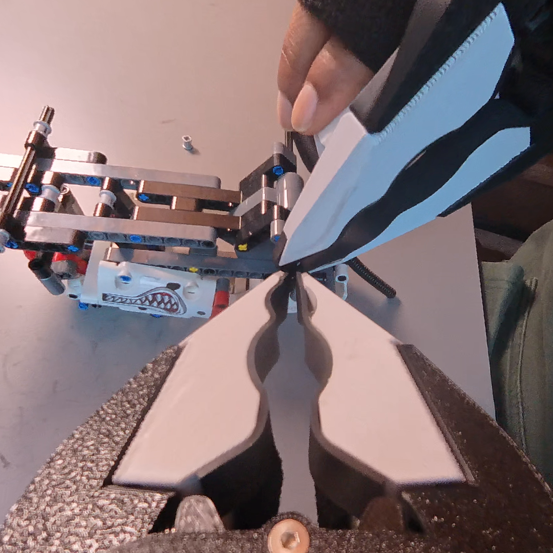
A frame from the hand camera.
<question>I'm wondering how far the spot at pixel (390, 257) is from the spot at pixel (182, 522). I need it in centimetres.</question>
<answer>24.5 centimetres</answer>
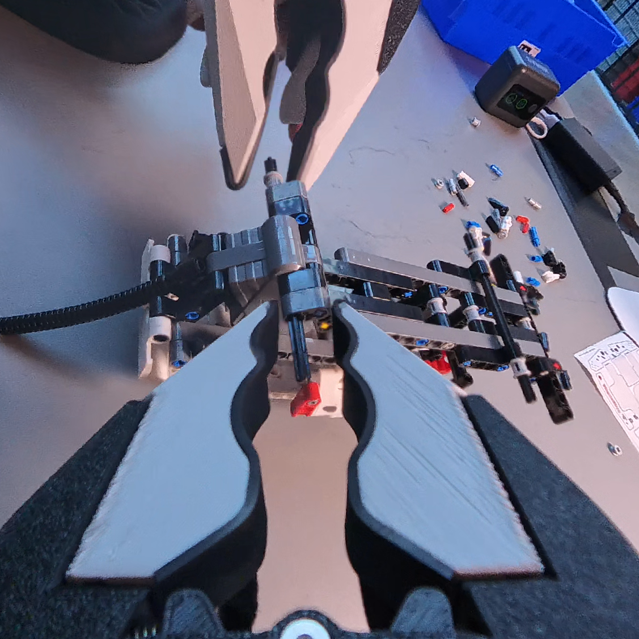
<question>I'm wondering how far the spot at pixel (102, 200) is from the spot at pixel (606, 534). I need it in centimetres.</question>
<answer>24.7 centimetres</answer>
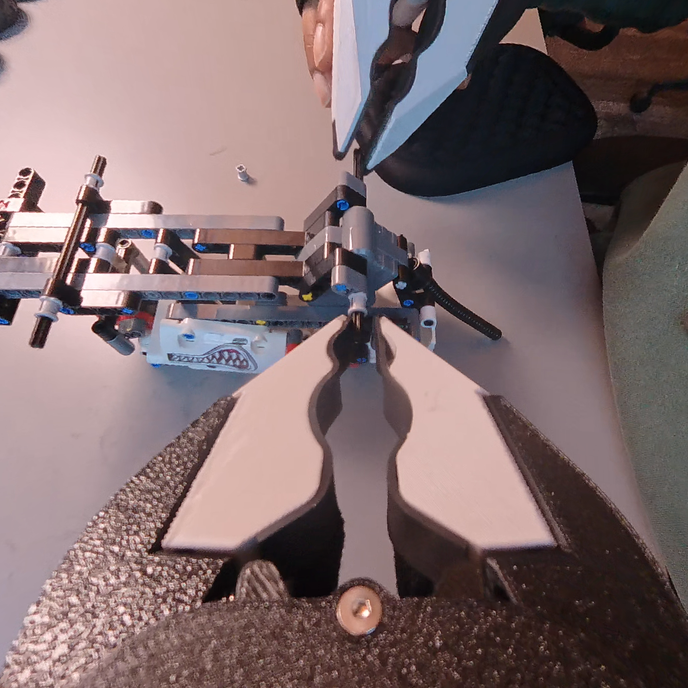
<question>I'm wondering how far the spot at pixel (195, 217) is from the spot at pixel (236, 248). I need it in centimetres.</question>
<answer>2.4 centimetres</answer>
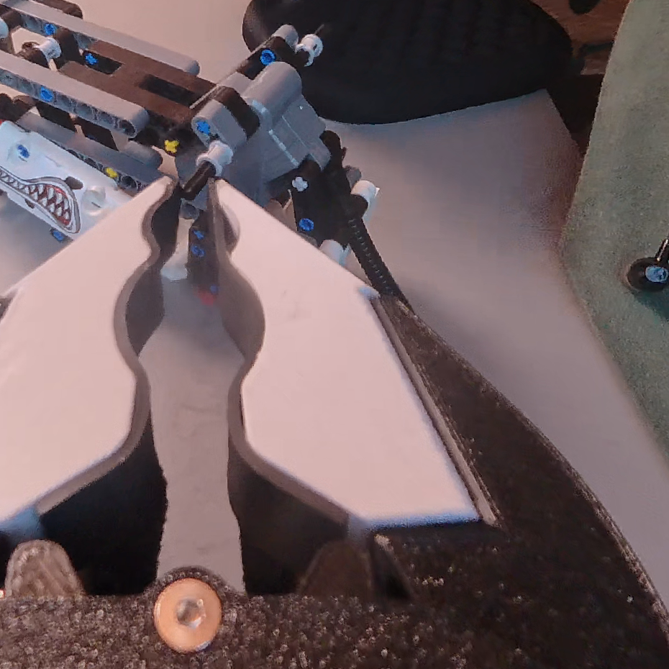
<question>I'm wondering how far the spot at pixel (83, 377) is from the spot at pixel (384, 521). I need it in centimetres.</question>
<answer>4.3 centimetres</answer>
